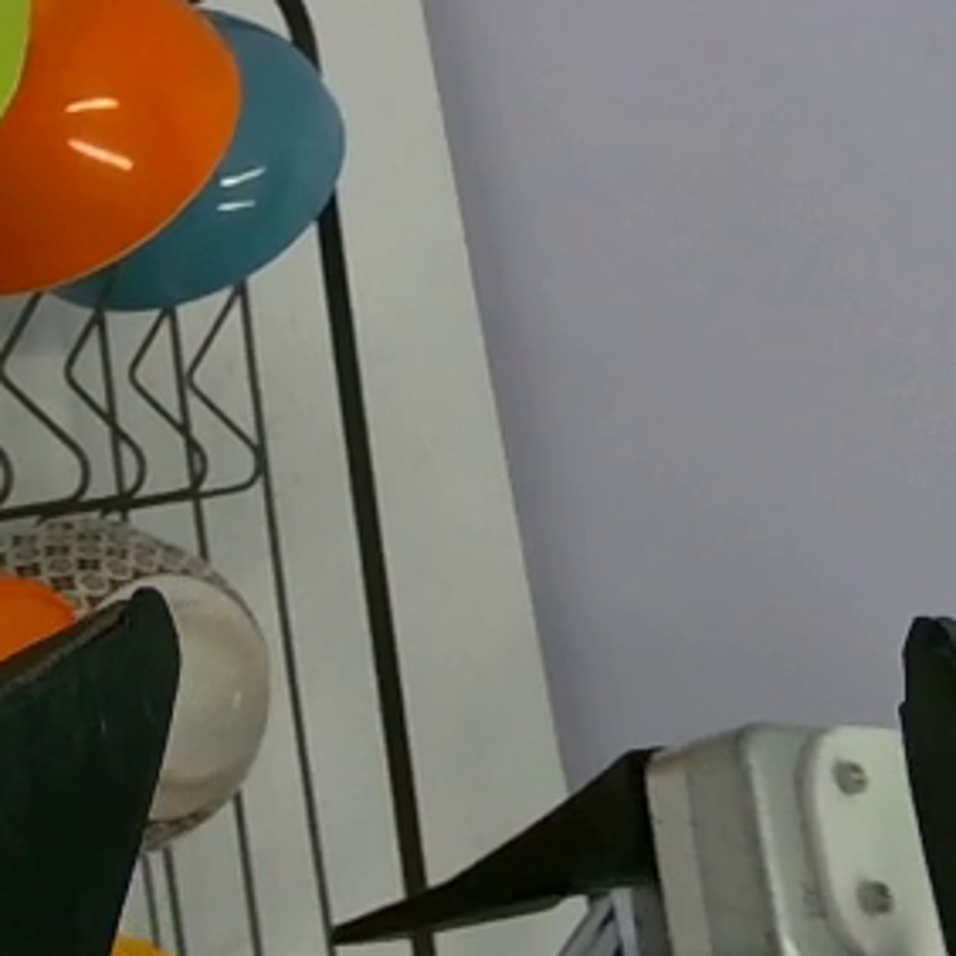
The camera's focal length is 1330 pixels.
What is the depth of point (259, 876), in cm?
57.0
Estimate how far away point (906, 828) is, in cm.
23.2
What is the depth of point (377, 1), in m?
0.793
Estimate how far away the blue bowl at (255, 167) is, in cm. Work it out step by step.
Actual span: about 9.6 cm
Edges: (156, 311), (302, 54)
Apparent span = sqrt((302 - 156)^2 + (311 - 54)^2) = 296 px
Depth = focal length * actual span / apparent span = 1330 * 9.6 / 296 = 43.1 cm
